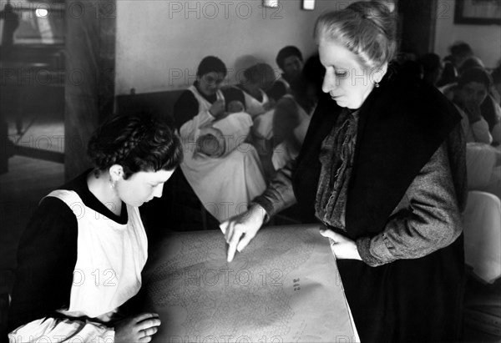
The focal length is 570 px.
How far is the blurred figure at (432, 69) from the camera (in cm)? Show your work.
Opposite edges: (428, 52), (436, 85)
Real size ≈ 16.9 cm
Size in pixels = √((436 - 428)² + (85 - 52)²) = 34 px
Distance from the camera = focal length · real size / size in pixels = 570 · 16.9 / 34 = 283.3 cm
